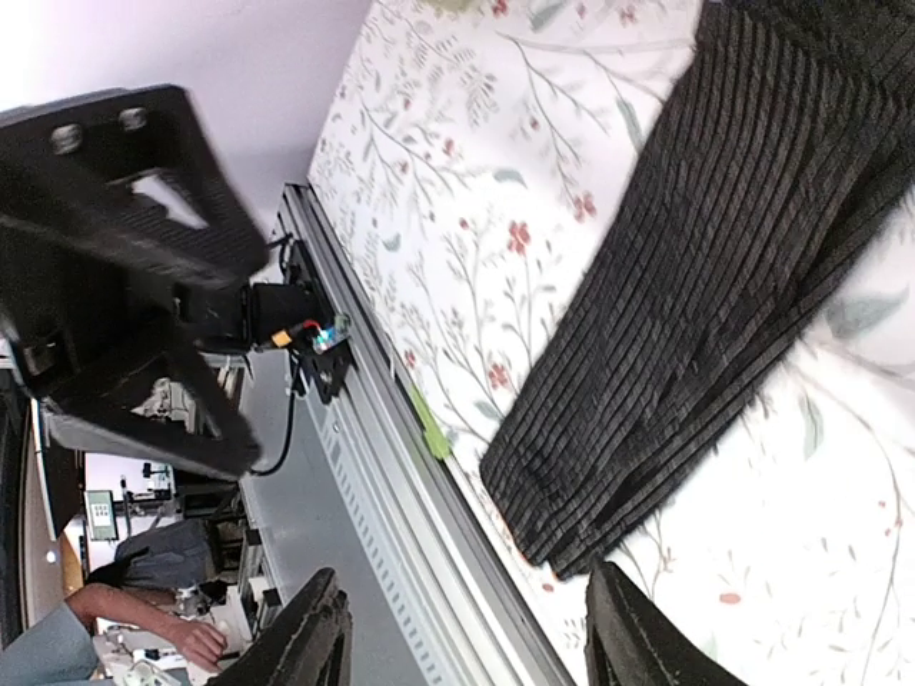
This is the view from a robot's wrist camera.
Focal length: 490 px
How far does the arm still need to advance before the fingertips are even with the striped black cloth seen at (777, 160)? Answer in a sentence.
Answer:
The axial distance from the jaws to the striped black cloth seen at (777, 160) is 8.5 centimeters.
how much left or right till im lined up with the striped black cloth seen at (777, 160)
Answer in a sentence.
Answer:
The side offset from the fingertips to the striped black cloth seen at (777, 160) works out to 10.7 centimeters to the right.
Vertically, in the gripper's view, how far is the striped black cloth seen at (777, 160) from the jaws' center line? Answer in a sentence.
Answer:
To bring the jaws onto the striped black cloth seen at (777, 160) vertically in the wrist view, the gripper should travel 8.5 centimeters up.
